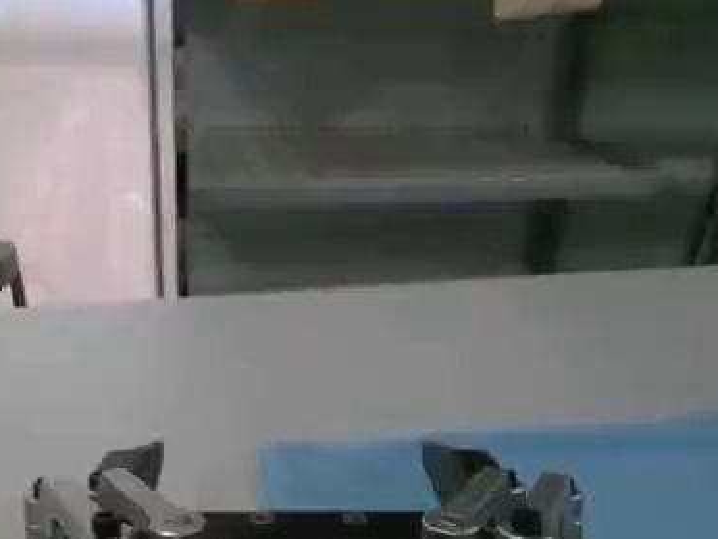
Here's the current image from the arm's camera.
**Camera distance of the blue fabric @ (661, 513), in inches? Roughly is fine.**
The camera is 13 inches from the blue fabric @ (661, 513).

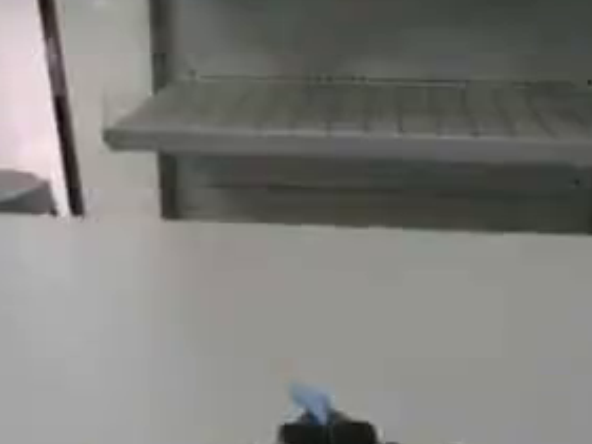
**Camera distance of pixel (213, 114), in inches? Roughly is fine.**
The camera is 48 inches from pixel (213, 114).

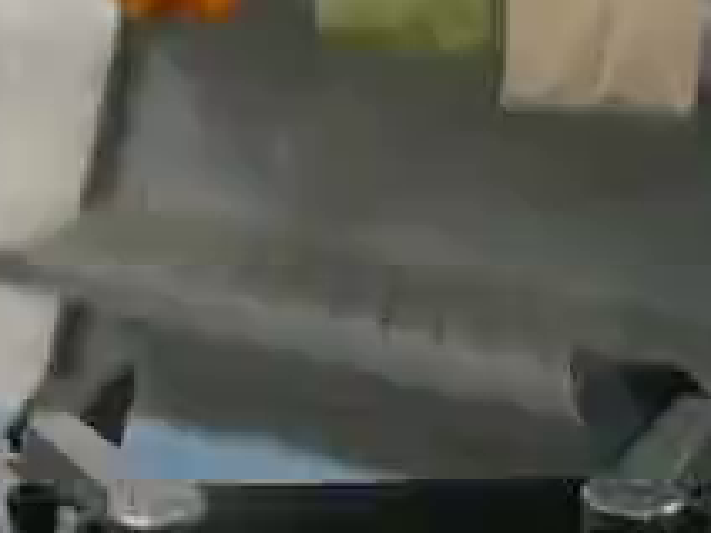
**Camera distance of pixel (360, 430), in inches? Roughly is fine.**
The camera is 61 inches from pixel (360, 430).

